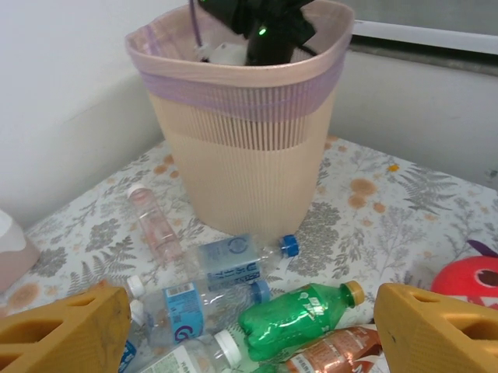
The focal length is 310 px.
(1) Relative to the copper-brown bottle at (x=334, y=353), which way, left or right in the camera view, is the gripper's sideways misalignment?
Solution: Left
(2) Before grasping, the arm should get the copper-brown bottle at (x=334, y=353) into the image centre. Should the camera yaw left or right?
Solution: Right
